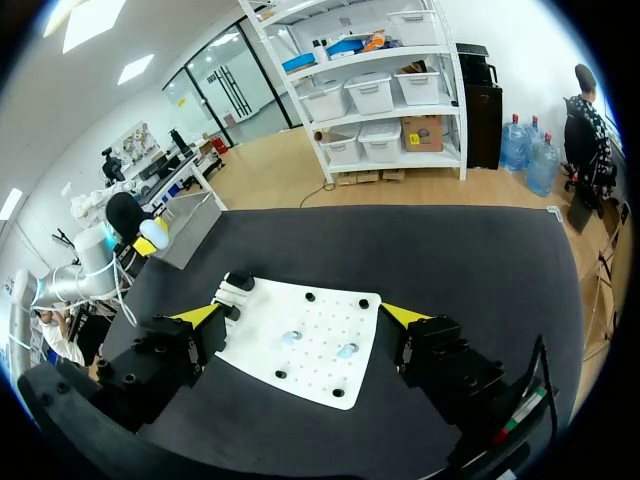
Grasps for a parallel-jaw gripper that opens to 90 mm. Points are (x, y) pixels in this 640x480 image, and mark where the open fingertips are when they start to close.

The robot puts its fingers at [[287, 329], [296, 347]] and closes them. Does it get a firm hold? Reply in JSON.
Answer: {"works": true}

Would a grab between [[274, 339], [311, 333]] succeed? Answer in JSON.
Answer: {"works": true}

